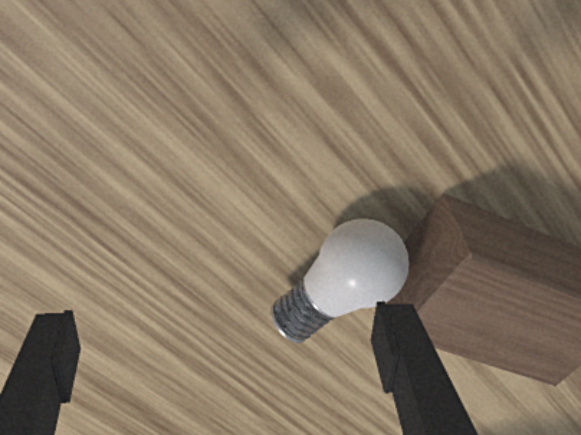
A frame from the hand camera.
Q1. What lateral offset do the fingertips have to make up to be aligned with the bulb?
A: right by 3.6 centimetres
B: left by 3.6 centimetres
A1. A: right by 3.6 centimetres

Q2. What lateral offset do the fingertips have to make up to be aligned with the block?
A: left by 8.4 centimetres
B: right by 8.4 centimetres
A2. B: right by 8.4 centimetres

Q3. What lateral offset do the fingertips have to make up to be aligned with pixel (164,142)?
A3. Left by 1.7 centimetres.

Q4. 9 centimetres forward along the gripper axis — would that still leave it short of the block?
A: No
B: Yes
A4. A: No

Q5. Approach-axis distance from fingertips to the bulb, please.
A: 10.3 centimetres
B: 7.2 centimetres
C: 5.1 centimetres
A5. C: 5.1 centimetres

